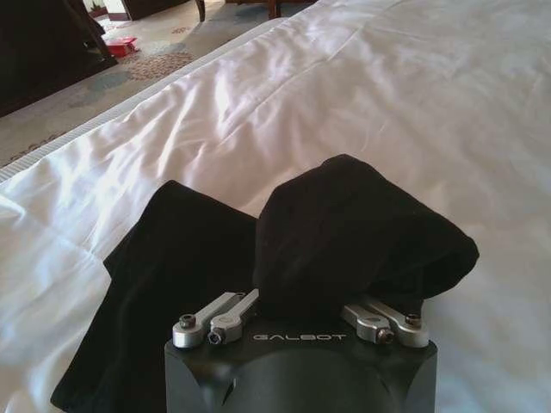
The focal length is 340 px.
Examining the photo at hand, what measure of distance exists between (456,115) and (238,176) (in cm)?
28.4

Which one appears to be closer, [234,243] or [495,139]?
[234,243]

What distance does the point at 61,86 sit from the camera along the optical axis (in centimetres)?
265.9

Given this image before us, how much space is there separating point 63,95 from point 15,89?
35.2cm

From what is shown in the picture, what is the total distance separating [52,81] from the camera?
268.2cm

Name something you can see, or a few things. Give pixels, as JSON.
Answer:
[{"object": "black T-shirt", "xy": [355, 237]}]

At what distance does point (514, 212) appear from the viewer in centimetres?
31.3

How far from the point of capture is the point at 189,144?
459mm

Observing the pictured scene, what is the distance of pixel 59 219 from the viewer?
39.8cm

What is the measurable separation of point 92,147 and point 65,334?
324 millimetres

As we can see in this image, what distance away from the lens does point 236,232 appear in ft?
1.030

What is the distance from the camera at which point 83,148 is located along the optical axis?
515mm

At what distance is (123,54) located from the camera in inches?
120.23

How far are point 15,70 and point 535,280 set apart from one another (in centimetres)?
329.1

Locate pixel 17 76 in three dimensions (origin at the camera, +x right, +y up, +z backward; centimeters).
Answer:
(-192.7, 101.1, -253.8)

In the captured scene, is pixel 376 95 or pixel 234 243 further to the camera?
pixel 376 95

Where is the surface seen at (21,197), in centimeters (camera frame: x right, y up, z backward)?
(-33.3, 1.6, -44.7)
